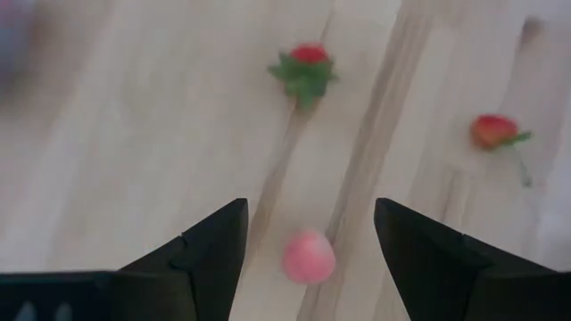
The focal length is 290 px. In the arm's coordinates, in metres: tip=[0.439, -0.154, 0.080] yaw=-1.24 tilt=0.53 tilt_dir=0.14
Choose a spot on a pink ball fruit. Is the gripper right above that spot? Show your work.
Pink ball fruit: at (310, 257)
Where the gripper would land: (290, 212)
Gap right in the image ≈ 0.008 m
Gap up in the image ≈ -0.024 m
Image right, in the arm's axes = (cos(yaw), sin(yaw)) = (cos(-1.24), sin(-1.24)) = (0.325, -0.946)
Image up, in the arm's axes = (-sin(yaw), cos(yaw)) = (0.946, 0.325)
Move = gap right · image right + gap up · image up = 0.008 · (0.325, -0.946) + (-0.024) · (0.946, 0.325) = (-0.020, -0.015) m
Target = tip + move = (0.439, -0.154) + (-0.020, -0.015) = (0.419, -0.169) m
Length of the move = √((-0.020)² + (-0.015)²) = 0.025 m
Lined up (within 0.02 m)? 0.025 ≥ 0.02, so no
